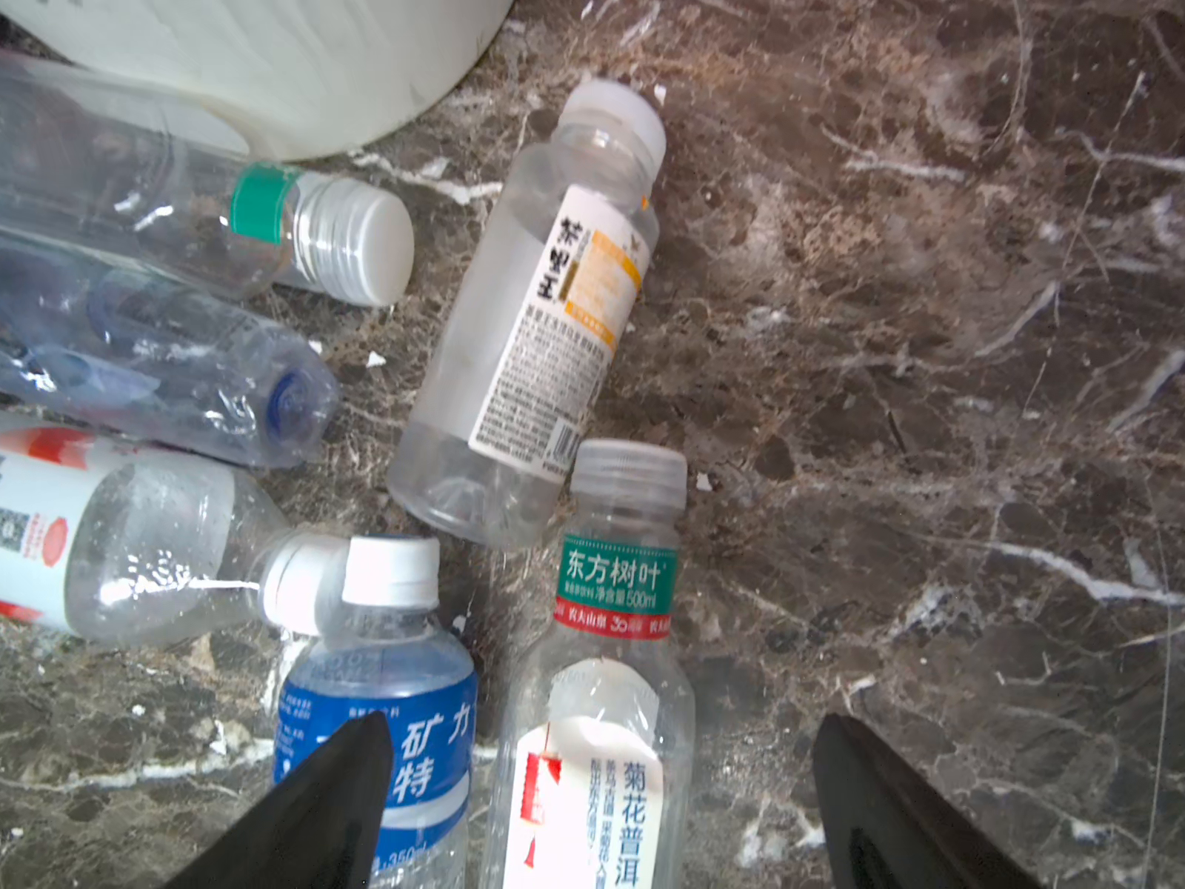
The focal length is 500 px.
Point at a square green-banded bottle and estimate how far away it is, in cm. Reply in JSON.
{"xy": [125, 193], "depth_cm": 16.7}
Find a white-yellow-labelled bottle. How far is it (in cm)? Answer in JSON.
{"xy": [558, 327], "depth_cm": 15.6}
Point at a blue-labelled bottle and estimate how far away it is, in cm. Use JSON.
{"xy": [387, 692], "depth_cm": 15.2}
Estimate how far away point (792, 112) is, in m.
0.211
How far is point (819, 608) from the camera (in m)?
0.199
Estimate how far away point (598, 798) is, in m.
0.141
